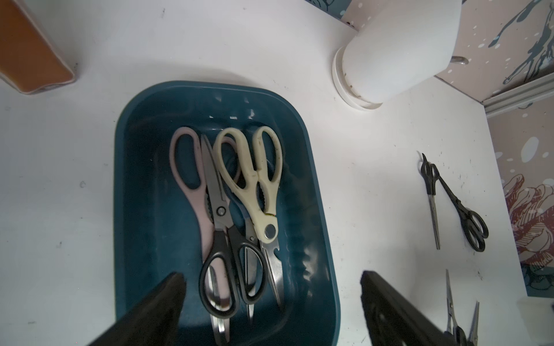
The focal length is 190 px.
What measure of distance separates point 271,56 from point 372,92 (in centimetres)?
16.4

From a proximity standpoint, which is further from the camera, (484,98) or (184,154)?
(484,98)

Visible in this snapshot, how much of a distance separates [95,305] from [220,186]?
0.137 meters

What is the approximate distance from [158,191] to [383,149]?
0.354m

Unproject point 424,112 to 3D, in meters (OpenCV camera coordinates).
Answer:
(0.337, -0.119, 0.434)

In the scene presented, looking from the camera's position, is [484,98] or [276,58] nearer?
[276,58]

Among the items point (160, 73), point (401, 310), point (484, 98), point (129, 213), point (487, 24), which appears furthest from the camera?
point (484, 98)

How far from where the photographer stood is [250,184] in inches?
8.07

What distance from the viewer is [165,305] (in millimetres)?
78

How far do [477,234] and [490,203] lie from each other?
132 millimetres

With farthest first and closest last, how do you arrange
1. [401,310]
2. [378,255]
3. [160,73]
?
[378,255], [160,73], [401,310]

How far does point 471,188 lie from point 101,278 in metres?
0.667

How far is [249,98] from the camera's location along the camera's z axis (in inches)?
7.71

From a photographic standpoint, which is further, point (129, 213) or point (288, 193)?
point (288, 193)

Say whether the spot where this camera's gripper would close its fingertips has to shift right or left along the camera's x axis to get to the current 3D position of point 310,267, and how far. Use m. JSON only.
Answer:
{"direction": "right", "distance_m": 0.038}

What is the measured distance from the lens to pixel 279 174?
0.757 feet

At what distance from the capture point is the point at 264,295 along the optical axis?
8.30 inches

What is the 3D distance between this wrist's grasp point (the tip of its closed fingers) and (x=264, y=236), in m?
0.114

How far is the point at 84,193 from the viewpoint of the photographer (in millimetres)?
174

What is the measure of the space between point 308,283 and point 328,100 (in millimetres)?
255

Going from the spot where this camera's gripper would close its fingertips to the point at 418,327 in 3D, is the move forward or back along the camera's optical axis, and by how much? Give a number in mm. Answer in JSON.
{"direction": "back", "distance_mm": 34}

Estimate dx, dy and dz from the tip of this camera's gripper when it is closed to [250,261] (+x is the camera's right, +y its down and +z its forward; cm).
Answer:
(-2.5, 4.1, 11.0)

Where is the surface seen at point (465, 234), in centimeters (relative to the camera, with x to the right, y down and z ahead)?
(39.0, 12.4, 39.2)

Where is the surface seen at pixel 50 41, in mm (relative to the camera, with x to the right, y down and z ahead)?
(-175, -94, 151)

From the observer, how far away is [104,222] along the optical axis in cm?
17.5

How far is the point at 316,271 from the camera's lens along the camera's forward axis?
0.642 ft

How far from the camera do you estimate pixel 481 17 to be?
0.404 metres
